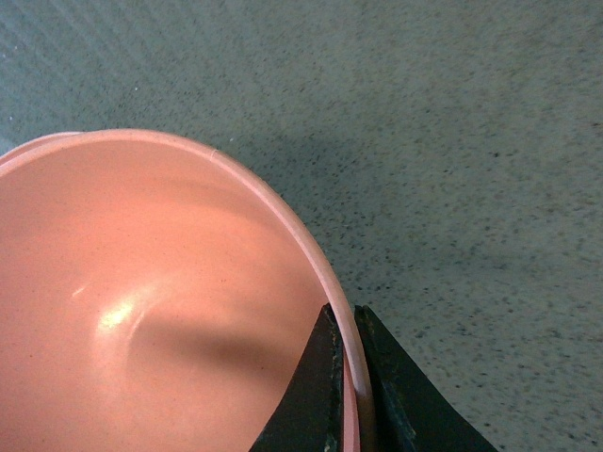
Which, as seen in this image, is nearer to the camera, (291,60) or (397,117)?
(397,117)

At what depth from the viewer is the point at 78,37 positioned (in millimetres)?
391

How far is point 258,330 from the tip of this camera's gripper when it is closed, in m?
0.045

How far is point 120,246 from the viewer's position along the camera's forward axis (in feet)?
0.462

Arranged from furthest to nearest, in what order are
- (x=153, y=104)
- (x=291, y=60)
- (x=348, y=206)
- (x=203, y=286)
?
(x=153, y=104) → (x=291, y=60) → (x=348, y=206) → (x=203, y=286)

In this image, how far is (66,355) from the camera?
0.473 ft

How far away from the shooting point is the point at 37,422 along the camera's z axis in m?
0.138

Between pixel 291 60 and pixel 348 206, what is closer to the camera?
pixel 348 206

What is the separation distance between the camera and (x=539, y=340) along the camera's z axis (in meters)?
0.189

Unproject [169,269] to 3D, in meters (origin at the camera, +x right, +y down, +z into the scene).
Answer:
(-0.051, 0.015, 0.144)

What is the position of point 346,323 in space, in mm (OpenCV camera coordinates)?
(10, 20, 81)

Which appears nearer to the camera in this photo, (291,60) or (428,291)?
(428,291)

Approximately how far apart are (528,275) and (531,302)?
1.5 centimetres

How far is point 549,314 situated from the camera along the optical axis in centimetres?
19.2

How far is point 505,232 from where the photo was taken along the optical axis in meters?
0.212

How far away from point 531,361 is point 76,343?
0.209 metres

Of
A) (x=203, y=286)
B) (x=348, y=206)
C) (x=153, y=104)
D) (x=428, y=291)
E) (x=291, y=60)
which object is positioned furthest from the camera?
(x=153, y=104)

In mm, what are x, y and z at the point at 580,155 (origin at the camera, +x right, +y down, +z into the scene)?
(162, -43, 216)

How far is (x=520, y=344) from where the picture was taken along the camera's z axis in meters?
0.191

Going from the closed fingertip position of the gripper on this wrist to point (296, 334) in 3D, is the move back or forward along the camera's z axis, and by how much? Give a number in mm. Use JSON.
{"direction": "forward", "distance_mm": 30}

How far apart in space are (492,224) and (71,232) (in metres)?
0.209

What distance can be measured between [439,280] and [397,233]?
0.037 m

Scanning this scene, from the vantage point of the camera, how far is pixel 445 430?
0.196 feet

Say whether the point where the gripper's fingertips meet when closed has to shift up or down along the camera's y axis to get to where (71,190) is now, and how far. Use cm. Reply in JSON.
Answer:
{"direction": "up", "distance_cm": 3.5}

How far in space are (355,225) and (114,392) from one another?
156 mm

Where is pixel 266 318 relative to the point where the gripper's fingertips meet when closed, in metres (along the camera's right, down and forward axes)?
(-0.021, 0.009, 0.034)

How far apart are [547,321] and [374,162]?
0.134 meters
